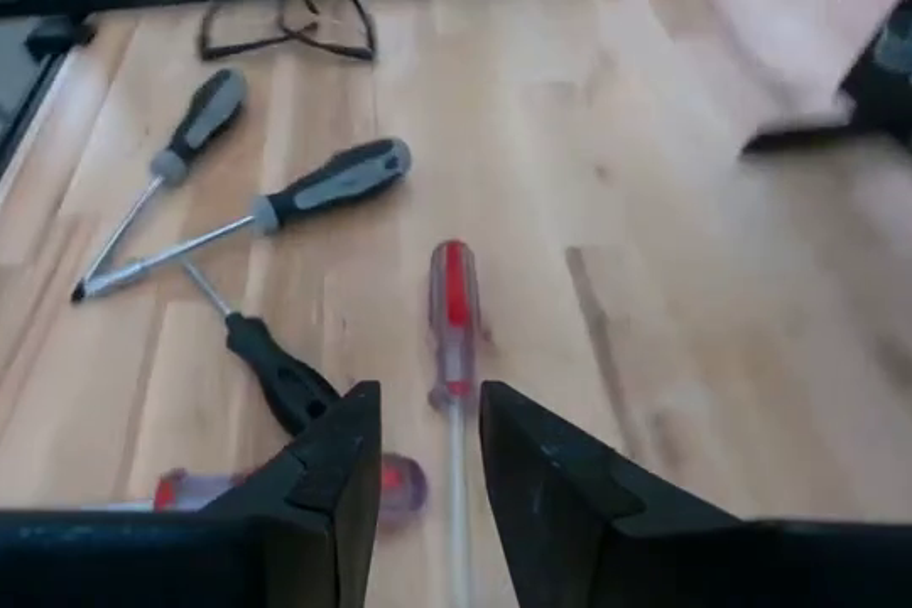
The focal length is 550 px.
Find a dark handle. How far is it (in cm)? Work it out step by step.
Position in the image: (357, 174)
Endpoints: (253, 210), (409, 155)
Size in the image = √((409 - 253)² + (210 - 155)²) = 165 px
Physical size ≈ 9.8 cm
Depth = focal length · physical size / size in the image = 550 · 9.8 / 165 = 32.7 cm
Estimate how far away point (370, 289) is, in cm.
29.7
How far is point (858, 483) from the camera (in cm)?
22.4
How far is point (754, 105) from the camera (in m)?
0.363
